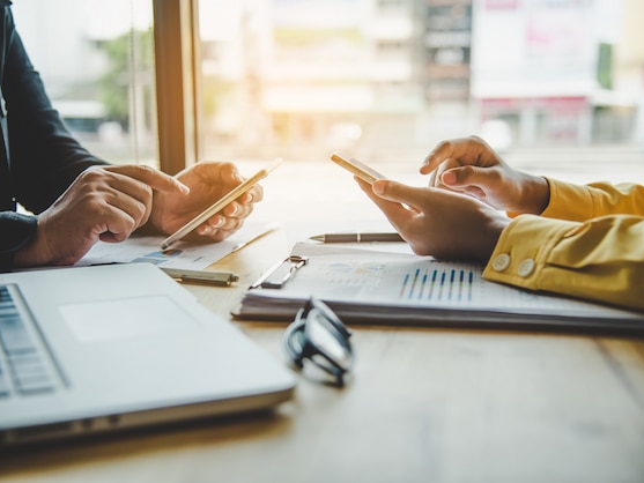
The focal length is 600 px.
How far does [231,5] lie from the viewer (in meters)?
1.91

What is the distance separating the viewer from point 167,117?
5.22 ft

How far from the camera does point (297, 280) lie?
0.71m

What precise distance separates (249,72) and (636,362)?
6125 millimetres

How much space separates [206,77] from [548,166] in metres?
3.84

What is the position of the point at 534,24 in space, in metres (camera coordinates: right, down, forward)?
(1.63, -1.66, 4.60)

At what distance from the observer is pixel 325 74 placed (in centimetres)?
776

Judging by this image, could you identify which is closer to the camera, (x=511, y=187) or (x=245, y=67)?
(x=511, y=187)

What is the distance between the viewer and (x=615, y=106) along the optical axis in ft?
16.5

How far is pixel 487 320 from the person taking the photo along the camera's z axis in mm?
585

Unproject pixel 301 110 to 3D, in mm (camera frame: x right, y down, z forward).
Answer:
(-254, -1599, 7295)

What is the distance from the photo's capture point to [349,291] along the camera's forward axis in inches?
25.5

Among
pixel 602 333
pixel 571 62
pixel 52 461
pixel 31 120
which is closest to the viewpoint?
pixel 52 461

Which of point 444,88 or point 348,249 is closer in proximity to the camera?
point 348,249

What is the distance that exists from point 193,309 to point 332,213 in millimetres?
1270

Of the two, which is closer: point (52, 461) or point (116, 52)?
point (52, 461)

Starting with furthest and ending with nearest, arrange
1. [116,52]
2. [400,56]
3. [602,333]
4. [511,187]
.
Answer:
[400,56] → [116,52] → [511,187] → [602,333]

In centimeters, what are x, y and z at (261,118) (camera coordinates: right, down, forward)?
(-63, -129, 627)

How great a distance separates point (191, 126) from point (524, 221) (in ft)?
3.64

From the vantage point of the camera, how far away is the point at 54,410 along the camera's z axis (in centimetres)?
35

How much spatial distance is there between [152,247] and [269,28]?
6.43 metres

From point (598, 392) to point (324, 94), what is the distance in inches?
294

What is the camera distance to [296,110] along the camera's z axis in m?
7.19
